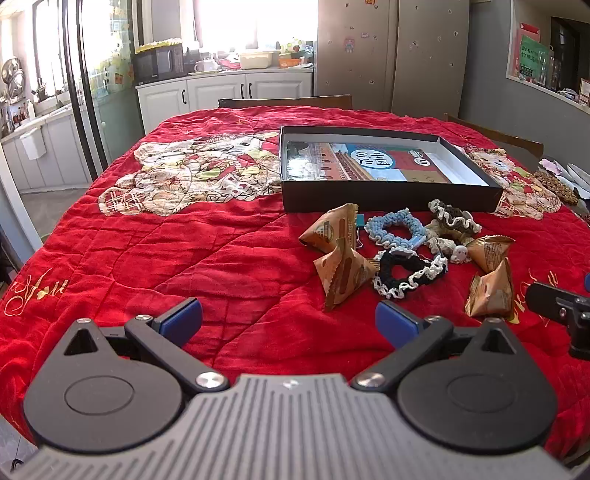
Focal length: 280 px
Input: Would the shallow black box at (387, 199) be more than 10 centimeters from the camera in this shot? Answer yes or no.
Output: Yes
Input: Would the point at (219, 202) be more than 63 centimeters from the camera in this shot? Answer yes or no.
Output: No
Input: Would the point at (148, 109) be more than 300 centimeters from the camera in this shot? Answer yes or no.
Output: No
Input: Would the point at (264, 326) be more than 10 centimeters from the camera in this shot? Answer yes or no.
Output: Yes
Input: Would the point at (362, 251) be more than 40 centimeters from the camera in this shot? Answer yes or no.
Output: No
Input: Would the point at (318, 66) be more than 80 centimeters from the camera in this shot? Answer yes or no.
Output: Yes
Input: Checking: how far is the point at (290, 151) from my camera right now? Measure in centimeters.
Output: Maybe 44.8 centimeters.
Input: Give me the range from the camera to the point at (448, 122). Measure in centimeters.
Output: Maybe 68.9 centimeters.
